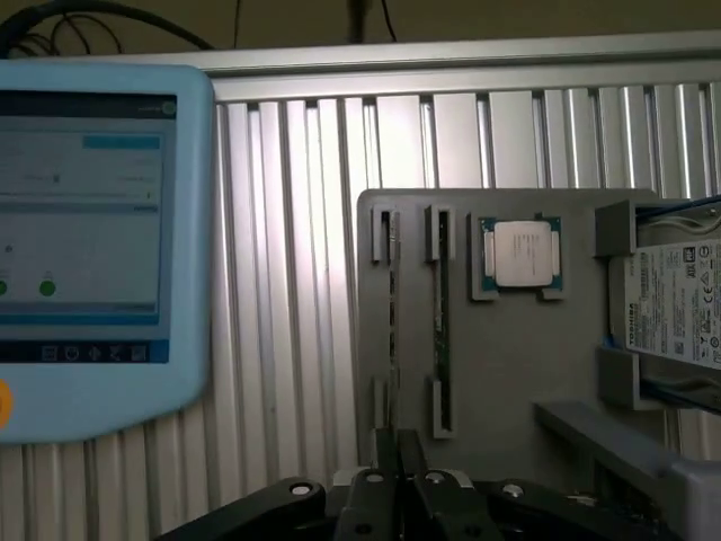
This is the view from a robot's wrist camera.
The distance from the camera to the tablet screen @ (79, 215) is twenty-seven centimetres.
The surface at (620, 450) sits twenty-one centimetres from the camera.
From the viewpoint of this photo, the surface at (578, 365) is thirty centimetres away.
The surface at (256, 187) appears at a camera distance of thirty centimetres.
The distance of the surface at (527, 347) from the tablet screen @ (79, 215) is about thirty centimetres.
The camera depth at the surface at (353, 461) is thirty centimetres.
